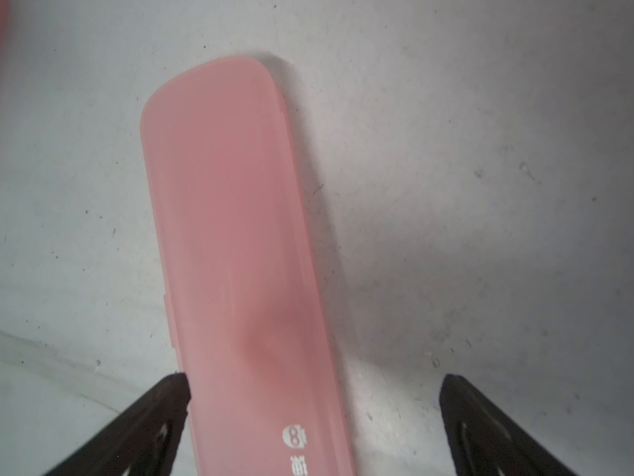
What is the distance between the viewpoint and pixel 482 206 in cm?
11.4

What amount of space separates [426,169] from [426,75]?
0.04 m

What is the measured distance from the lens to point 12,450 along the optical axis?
0.17 meters

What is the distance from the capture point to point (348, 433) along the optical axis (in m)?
0.13

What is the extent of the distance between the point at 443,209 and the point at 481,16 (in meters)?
0.08

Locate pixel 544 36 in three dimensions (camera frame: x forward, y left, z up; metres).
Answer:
(0.110, -0.094, 0.077)

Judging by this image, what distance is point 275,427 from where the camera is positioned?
129 mm

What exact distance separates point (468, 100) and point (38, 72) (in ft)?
0.83

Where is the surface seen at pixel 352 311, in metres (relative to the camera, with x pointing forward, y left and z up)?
(0.126, -0.017, -0.033)

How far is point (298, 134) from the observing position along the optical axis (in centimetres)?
13.3

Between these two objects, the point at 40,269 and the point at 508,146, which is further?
the point at 40,269

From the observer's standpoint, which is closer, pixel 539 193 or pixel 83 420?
pixel 539 193

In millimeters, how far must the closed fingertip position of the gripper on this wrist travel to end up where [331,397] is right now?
37

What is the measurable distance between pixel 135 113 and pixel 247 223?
0.09 meters

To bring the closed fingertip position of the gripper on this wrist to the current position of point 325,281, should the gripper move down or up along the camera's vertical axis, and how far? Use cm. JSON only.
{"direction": "up", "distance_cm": 3.1}

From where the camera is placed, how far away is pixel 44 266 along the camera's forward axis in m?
0.17

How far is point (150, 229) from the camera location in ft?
0.49

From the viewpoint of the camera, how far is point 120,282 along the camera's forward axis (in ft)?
0.51

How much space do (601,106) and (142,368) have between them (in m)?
0.25

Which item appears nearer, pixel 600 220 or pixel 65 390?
pixel 600 220

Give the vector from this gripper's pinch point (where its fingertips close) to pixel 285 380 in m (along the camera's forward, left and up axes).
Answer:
(0.033, 0.015, -0.013)

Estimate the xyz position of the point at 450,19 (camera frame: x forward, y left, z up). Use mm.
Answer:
(118, -59, 90)

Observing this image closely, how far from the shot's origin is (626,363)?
10.3 centimetres

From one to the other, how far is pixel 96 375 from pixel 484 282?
0.22m

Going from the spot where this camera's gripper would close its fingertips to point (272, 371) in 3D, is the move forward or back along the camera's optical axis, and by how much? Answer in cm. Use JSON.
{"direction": "forward", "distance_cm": 3.4}
